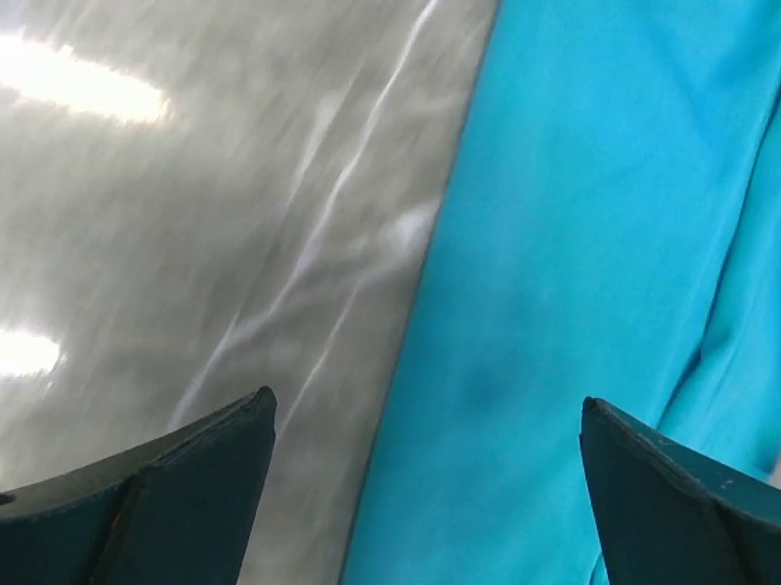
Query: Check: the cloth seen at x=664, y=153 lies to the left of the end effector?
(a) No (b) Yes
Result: a
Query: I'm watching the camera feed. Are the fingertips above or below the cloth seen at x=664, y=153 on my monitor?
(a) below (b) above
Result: a
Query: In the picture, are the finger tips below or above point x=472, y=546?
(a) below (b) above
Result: b
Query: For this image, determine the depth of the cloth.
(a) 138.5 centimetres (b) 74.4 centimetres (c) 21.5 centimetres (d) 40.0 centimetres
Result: c
